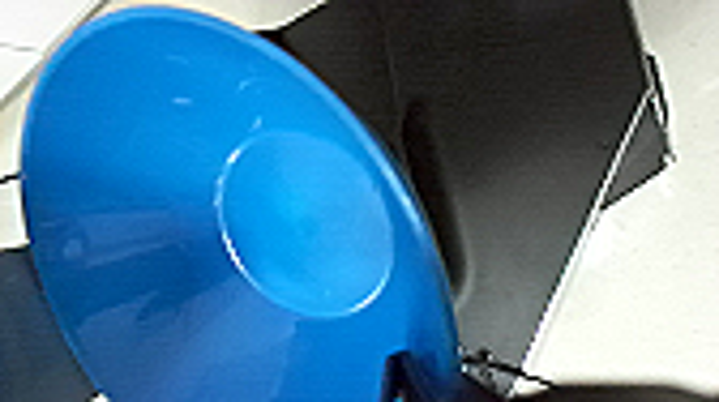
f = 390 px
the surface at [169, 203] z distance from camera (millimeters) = 189
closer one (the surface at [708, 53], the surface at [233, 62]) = surface at [233, 62]
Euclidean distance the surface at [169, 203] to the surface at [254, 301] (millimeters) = 65
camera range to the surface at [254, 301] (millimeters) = 198
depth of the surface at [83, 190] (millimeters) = 175
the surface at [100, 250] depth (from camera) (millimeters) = 183
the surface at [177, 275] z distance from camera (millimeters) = 196
